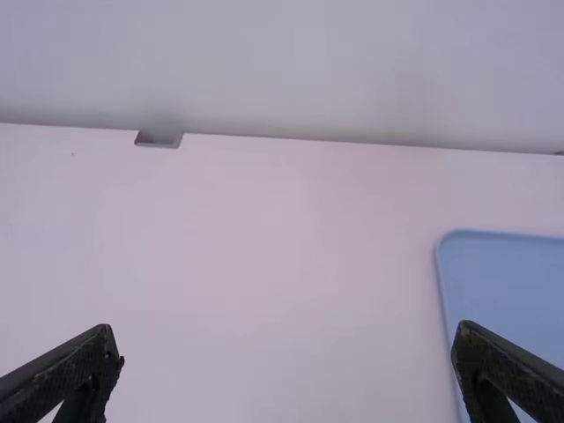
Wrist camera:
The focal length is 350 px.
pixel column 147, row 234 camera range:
398 millimetres.
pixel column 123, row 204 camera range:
421 millimetres.
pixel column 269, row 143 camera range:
481 millimetres.
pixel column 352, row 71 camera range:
423 millimetres.
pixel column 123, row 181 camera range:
442 millimetres.
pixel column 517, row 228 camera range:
404 millimetres.
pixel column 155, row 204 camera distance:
422 millimetres.
